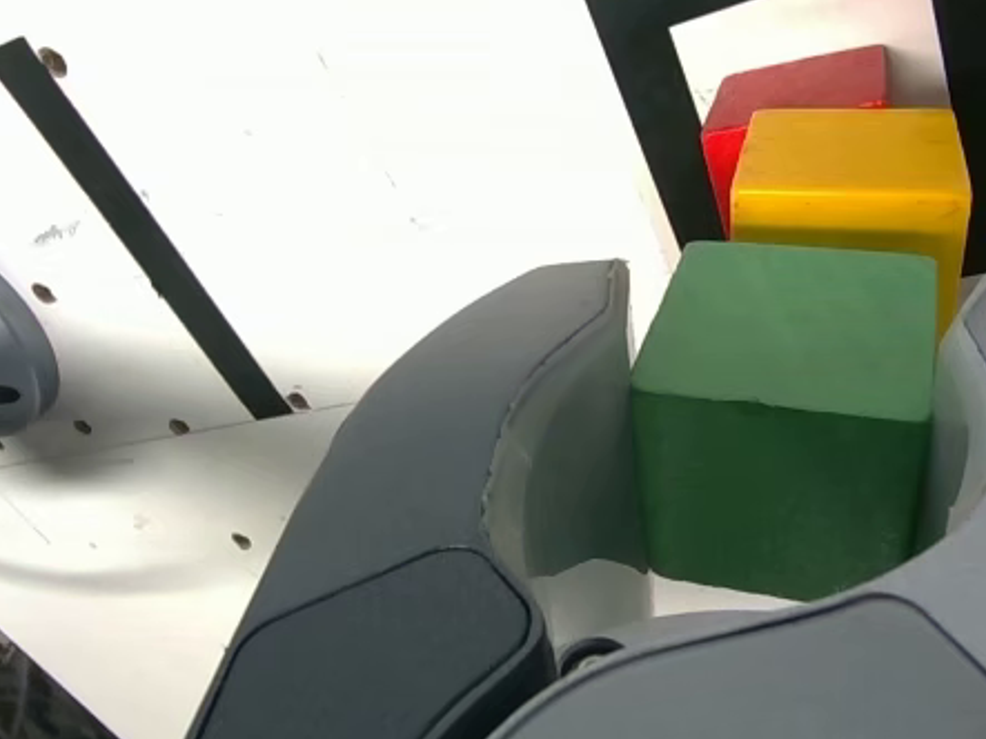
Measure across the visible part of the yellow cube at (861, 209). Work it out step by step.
Real span: about 3.9 cm
Opposite edges: (734, 192), (968, 225)
Apparent span = sqrt((968 - 734)^2 + (225 - 192)^2) = 236 px
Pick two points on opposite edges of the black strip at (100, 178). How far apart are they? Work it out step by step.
Real span: about 14.8 cm
Opposite edges: (2, 47), (276, 414)
Apparent span = sqrt((276 - 2)^2 + (414 - 47)^2) = 458 px
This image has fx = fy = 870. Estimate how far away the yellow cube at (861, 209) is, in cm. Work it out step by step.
Depth = focal length * real span / apparent span = 870 * 3.9 / 236 = 14.4 cm
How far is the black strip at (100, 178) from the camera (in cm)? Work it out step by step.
Depth = focal length * real span / apparent span = 870 * 14.8 / 458 = 28.1 cm
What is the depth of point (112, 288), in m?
0.32
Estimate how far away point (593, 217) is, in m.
0.25
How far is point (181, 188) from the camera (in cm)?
28.1
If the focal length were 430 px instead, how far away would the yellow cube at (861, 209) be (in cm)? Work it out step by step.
Depth = focal length * real span / apparent span = 430 * 3.9 / 236 = 7.1 cm
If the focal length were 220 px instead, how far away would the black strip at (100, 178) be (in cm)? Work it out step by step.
Depth = focal length * real span / apparent span = 220 * 14.8 / 458 = 7.1 cm
